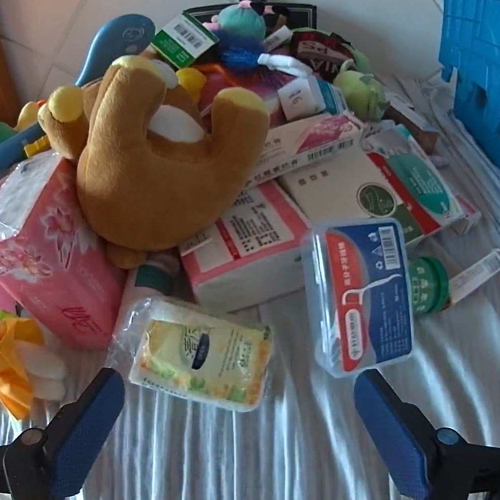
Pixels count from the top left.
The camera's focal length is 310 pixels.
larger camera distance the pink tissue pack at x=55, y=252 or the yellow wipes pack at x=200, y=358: yellow wipes pack
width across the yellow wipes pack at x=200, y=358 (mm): 47
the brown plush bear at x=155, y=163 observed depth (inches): 5
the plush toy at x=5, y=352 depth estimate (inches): 6
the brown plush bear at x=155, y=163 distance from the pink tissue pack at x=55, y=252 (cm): 7
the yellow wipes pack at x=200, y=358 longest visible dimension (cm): 7
